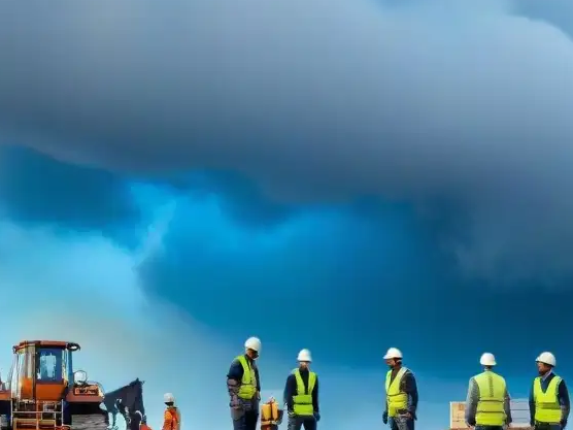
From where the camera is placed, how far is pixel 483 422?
18291mm

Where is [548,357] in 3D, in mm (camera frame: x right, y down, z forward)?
(4390, 2382, 18712)

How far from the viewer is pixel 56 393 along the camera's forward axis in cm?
2769

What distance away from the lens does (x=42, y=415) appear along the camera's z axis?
27131mm

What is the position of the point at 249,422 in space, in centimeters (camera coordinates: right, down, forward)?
(-66, 376, 2058)

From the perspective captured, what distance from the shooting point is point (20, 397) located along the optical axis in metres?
27.6

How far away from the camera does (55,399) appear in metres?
27.7

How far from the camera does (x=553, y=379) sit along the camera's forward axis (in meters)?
18.4

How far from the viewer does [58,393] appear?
90.8 ft

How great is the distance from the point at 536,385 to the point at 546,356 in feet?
1.89

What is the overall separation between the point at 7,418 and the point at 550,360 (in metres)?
14.0

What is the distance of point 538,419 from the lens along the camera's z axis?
18.4m

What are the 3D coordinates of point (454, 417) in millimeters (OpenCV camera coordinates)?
(3532, 4230, 23536)

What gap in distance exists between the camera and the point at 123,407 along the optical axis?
31295 millimetres
